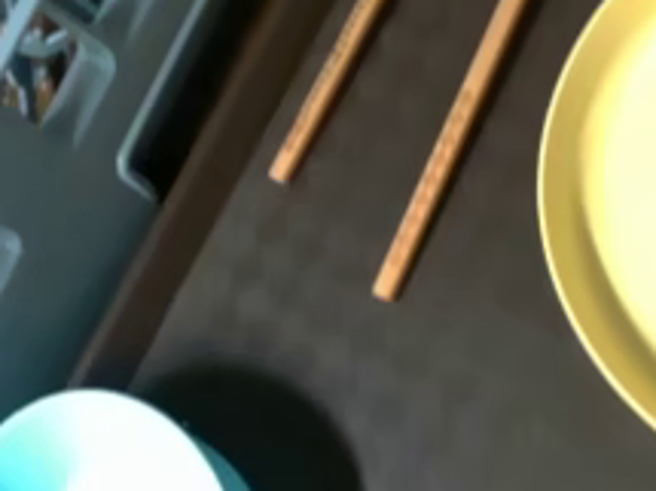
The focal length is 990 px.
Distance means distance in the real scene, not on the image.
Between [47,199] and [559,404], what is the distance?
178 millimetres

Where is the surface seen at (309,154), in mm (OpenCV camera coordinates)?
(-8, -33, 357)

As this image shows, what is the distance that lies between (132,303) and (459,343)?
4.85 inches

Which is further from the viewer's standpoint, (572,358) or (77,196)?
(77,196)

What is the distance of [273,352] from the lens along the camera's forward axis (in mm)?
344

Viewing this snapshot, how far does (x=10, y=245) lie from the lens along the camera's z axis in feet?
1.085

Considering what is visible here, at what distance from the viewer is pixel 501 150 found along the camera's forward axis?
0.330 metres

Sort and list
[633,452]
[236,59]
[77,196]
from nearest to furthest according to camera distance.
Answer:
[633,452] → [77,196] → [236,59]

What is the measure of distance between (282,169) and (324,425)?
0.092 m

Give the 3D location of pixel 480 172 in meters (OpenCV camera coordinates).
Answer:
(0.048, -0.024, 0.331)

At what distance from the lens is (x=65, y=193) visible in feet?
1.104

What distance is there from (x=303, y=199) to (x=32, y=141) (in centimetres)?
9.7

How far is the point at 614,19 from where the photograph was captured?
0.309 m

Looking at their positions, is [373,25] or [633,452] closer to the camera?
[633,452]

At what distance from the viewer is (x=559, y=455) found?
300 millimetres

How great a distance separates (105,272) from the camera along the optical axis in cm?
36.6

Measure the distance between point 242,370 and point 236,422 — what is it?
1.8 centimetres

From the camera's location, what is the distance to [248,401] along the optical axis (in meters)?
0.343

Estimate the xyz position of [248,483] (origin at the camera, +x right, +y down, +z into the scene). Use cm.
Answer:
(-2.8, 8.1, 33.5)

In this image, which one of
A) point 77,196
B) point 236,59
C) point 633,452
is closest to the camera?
point 633,452

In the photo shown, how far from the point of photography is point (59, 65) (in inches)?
12.82

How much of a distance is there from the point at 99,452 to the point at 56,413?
2.7 cm
